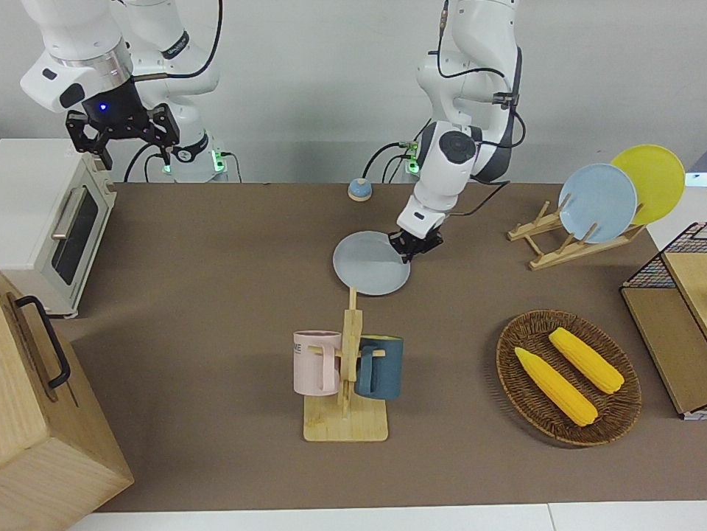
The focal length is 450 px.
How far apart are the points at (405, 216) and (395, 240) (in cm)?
12.4
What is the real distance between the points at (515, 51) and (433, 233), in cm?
37.4
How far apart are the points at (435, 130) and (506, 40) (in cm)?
19.5
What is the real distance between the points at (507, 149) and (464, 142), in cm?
12.2
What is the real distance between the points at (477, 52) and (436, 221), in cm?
32.2
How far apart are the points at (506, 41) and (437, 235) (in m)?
0.405
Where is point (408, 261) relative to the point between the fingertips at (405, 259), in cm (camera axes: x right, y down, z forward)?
0.5, 0.4, -1.1
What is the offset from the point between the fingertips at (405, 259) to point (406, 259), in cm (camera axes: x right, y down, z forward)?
0.0, 0.0, -1.7
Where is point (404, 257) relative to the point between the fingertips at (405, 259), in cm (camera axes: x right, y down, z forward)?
-0.5, -0.5, -1.9
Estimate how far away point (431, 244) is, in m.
1.044
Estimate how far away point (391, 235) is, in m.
1.021
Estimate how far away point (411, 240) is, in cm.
100.8
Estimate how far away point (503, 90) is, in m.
0.864
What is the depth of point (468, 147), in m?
0.809
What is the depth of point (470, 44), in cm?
84.1
